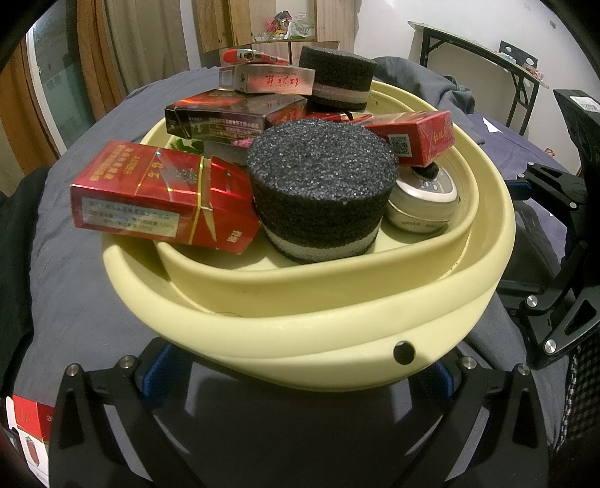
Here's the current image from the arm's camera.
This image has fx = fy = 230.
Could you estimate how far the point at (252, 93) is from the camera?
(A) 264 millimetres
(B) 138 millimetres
(B)
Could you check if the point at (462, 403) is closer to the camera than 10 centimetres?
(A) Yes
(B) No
(A)
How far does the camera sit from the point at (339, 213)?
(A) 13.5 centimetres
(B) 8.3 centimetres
(B)
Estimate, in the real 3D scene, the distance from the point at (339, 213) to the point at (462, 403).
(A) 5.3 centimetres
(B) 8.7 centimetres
(B)
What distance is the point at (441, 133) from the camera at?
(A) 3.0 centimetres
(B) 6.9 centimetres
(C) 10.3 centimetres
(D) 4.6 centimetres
(C)
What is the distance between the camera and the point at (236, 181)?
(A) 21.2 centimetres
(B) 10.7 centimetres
(B)
